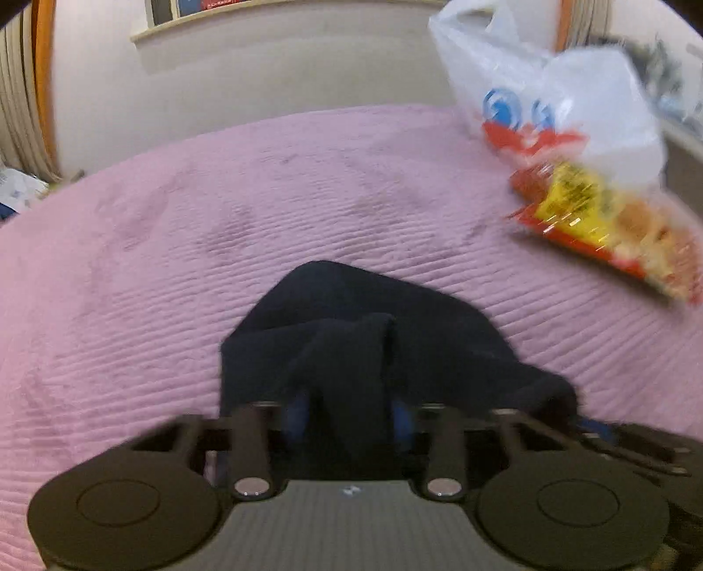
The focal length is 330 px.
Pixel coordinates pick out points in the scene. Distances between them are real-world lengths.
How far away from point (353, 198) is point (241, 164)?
0.659 ft

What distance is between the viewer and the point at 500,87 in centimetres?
37.3

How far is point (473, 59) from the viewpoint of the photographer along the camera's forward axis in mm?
376

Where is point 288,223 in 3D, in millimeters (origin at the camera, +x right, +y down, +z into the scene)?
(-64, -86, 325)

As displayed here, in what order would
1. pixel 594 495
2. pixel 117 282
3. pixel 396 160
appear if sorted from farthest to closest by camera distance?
pixel 396 160
pixel 117 282
pixel 594 495

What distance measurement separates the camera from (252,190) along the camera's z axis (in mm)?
375

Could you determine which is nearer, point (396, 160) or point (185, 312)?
point (185, 312)

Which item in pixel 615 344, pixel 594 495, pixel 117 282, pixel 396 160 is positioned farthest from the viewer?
pixel 396 160

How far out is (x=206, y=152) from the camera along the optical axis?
473 millimetres

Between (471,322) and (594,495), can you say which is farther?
(471,322)

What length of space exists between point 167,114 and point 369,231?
1202 millimetres

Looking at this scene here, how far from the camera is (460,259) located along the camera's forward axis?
274 mm

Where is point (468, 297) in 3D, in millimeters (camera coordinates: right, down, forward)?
(92, -7, 245)

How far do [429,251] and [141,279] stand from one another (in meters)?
0.284

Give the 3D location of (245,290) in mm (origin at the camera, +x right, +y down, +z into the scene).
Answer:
(-87, -13, 264)

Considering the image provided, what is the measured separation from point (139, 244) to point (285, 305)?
25.6cm

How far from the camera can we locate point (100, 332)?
0.789ft

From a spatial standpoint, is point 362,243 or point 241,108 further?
point 241,108

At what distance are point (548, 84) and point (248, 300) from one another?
54.6 cm

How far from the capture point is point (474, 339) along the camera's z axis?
197 mm

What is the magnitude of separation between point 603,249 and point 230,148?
1.769 ft

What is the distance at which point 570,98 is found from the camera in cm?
35.8

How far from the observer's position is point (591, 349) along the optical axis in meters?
0.202
